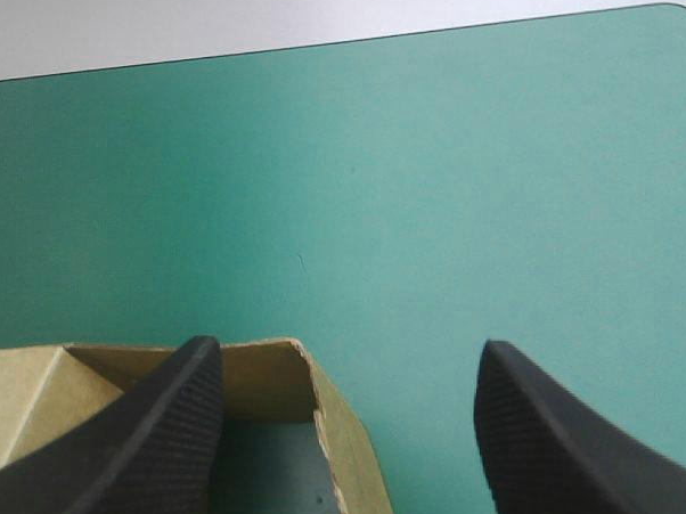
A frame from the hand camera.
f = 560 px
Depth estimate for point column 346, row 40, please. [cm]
52.5 centimeters
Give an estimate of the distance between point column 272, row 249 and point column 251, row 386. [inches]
6.6 inches
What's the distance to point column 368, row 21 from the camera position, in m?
0.531 meters
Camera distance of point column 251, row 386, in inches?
12.0 inches
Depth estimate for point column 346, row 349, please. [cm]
41.5 centimeters
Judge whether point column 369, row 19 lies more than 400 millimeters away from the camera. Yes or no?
yes
